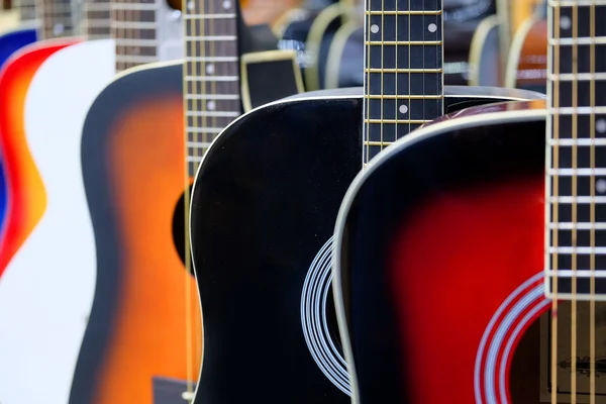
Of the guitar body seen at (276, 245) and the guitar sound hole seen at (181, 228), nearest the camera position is the guitar body.
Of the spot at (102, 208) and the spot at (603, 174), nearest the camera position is the spot at (603, 174).
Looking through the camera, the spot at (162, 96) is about 1.35 meters away.
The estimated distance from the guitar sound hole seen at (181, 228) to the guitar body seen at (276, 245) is 0.20 meters.
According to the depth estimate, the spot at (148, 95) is 1.36 meters from the camera.
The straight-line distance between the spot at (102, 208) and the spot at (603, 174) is 0.55 meters.
